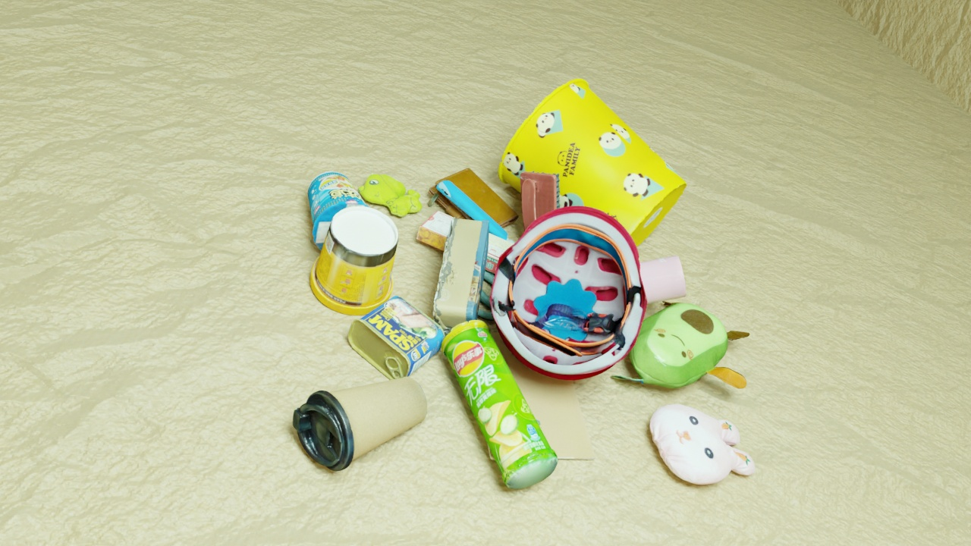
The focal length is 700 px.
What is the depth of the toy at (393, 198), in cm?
116.0
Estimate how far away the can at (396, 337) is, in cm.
93.3
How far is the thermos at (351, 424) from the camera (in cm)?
81.7
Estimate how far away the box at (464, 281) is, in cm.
100.2
